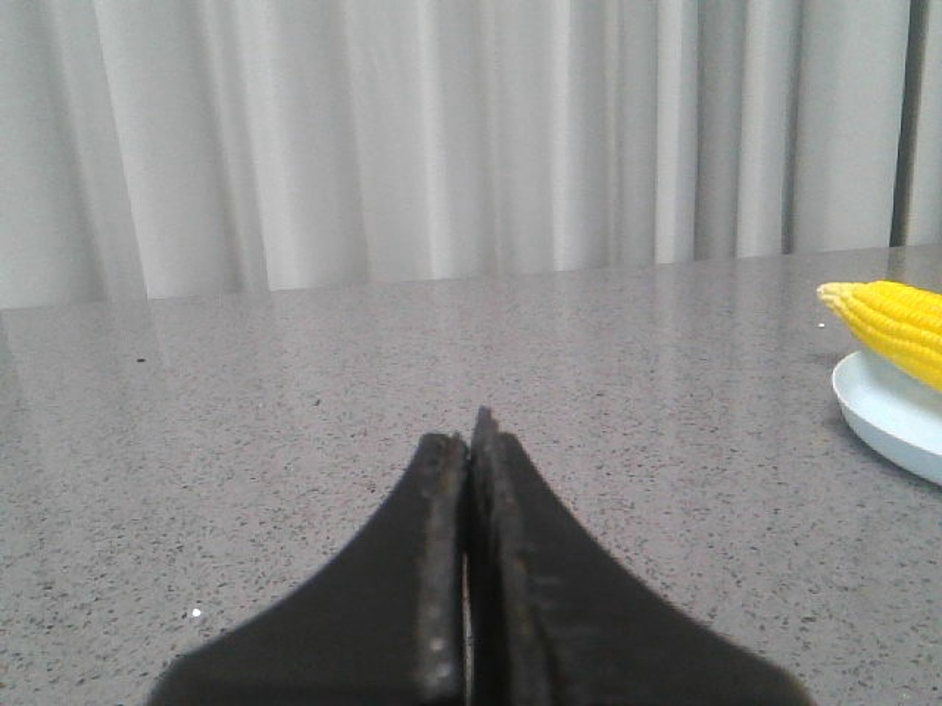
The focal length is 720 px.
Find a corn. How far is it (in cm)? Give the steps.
Location: (894, 316)
Endpoints: (872, 349), (913, 288)
Span in pixels = sqrt((913 - 872)^2 + (349 - 288)^2) = 73 px
Physical span ≈ 3.9 cm
Distance = focal length * physical span / span in pixels = 720 * 3.9 / 73 = 38.5 cm
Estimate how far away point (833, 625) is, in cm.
24.1
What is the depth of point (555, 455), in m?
0.367
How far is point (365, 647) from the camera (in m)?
0.061
